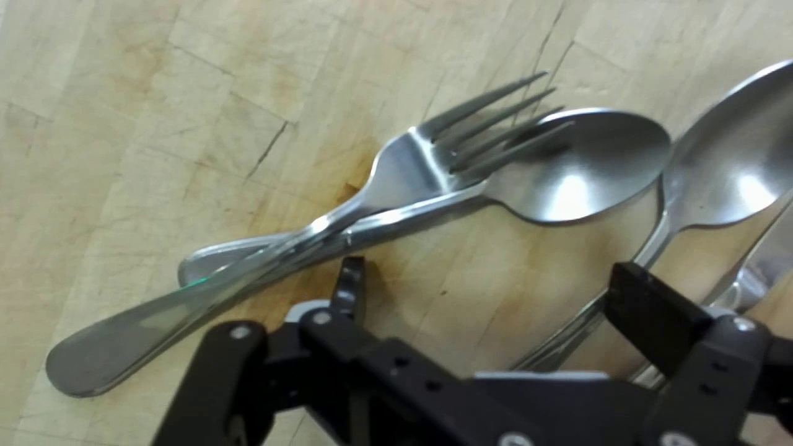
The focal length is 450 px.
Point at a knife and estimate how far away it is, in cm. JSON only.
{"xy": [769, 254], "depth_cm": 16.7}
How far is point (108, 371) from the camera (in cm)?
16.4
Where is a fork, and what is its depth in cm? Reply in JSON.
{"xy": [405, 170], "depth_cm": 14.9}
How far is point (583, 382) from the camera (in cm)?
9.5
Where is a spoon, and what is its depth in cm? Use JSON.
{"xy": [730, 166], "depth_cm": 15.8}
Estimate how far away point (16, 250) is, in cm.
15.6
